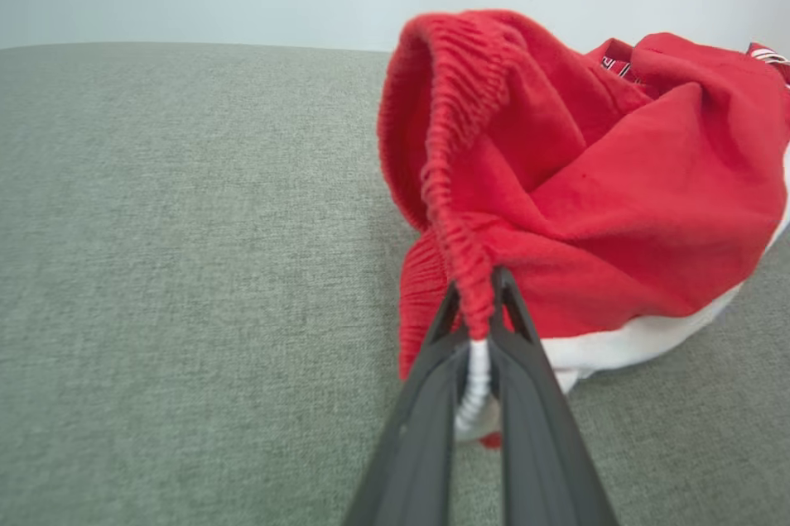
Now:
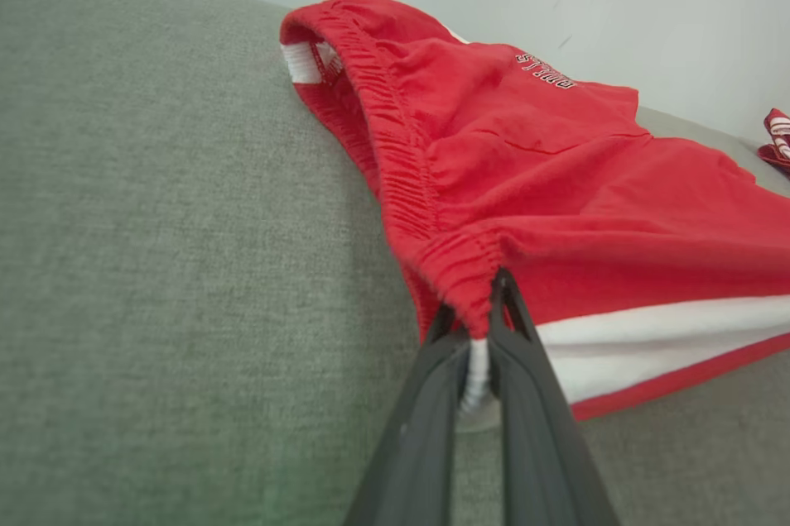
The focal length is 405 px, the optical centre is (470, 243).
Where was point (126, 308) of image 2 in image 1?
[210, 228]
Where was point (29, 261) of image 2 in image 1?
[146, 210]
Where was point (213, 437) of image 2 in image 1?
[272, 288]
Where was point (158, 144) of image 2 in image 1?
[216, 140]
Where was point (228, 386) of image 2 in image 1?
[279, 262]
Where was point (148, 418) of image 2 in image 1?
[231, 281]
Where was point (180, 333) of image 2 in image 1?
[245, 237]
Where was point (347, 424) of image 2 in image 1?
[360, 278]
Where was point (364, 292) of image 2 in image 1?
[366, 206]
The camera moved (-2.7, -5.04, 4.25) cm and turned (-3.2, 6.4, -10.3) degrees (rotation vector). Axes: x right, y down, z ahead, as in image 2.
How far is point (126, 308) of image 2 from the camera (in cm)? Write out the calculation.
Same point in image 1: (210, 228)
Lens distortion: too large to triangulate
Estimated depth: about 10.0 cm
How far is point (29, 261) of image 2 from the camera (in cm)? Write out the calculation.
Same point in image 1: (146, 210)
Lens distortion: too large to triangulate
Estimated depth: about 9.8 cm
